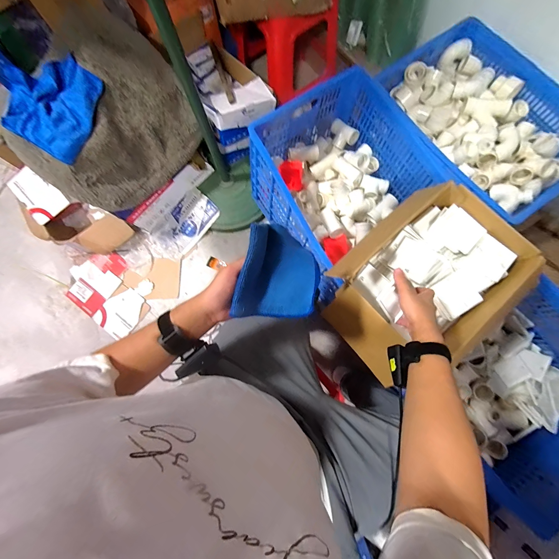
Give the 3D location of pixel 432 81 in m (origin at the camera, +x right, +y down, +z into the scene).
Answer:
(0.523, -0.677, 0.914)

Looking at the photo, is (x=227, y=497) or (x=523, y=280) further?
(x=523, y=280)

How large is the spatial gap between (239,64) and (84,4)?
0.514 meters

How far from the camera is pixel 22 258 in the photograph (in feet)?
3.999

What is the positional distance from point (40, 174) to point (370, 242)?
987 mm

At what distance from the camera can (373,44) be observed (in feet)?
3.484

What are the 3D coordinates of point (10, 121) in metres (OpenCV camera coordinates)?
(-0.747, -0.440, 0.751)

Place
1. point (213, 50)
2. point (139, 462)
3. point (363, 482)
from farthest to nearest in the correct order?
point (213, 50)
point (363, 482)
point (139, 462)

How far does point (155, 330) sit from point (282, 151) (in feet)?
2.841

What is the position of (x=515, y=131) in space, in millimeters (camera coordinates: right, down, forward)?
(777, -486, 877)

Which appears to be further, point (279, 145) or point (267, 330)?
point (279, 145)

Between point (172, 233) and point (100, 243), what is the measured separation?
0.299 m

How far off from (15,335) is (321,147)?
1535 mm

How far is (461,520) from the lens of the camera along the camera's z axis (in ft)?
0.846

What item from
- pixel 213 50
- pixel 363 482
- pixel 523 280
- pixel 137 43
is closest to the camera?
pixel 363 482

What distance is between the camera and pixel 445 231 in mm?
645

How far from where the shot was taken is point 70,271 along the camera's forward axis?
1.178 m

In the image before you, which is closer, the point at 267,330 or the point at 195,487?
the point at 195,487

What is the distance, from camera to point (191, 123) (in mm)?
962

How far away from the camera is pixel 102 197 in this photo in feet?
2.940

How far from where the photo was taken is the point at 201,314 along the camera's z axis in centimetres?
40.3

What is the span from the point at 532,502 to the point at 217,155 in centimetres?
150.7

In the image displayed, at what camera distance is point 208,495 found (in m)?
0.221
